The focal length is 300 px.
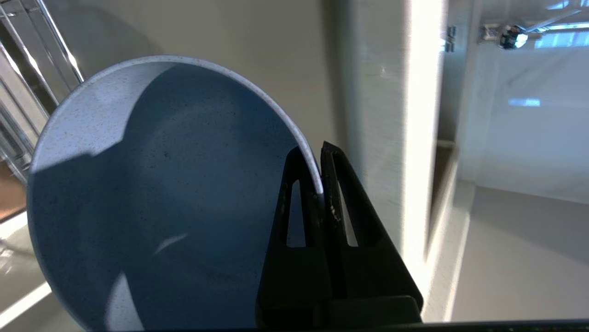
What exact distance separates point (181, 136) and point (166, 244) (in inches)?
2.52

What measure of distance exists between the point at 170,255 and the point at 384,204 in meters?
0.188

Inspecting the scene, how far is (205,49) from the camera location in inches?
11.32

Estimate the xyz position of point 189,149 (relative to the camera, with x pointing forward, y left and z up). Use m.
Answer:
(0.168, 0.060, 0.012)

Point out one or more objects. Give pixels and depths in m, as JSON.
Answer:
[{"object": "blue-grey bowl", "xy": [157, 193], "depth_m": 0.174}]

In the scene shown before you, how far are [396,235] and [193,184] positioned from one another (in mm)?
201

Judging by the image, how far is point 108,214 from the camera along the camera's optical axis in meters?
0.162

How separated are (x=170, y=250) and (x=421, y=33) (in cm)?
21.5

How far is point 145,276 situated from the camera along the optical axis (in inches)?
6.42

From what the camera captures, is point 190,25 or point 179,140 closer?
point 179,140

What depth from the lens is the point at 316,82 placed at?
0.797 ft

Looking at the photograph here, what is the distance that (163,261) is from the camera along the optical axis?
17.0 cm

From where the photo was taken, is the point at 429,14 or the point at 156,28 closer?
the point at 429,14

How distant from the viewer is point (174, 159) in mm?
170

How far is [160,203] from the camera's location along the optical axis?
0.575ft

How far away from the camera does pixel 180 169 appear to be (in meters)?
0.172

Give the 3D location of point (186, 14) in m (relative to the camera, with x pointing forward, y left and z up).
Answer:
(0.279, 0.103, 0.147)

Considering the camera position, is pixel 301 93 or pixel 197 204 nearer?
pixel 197 204
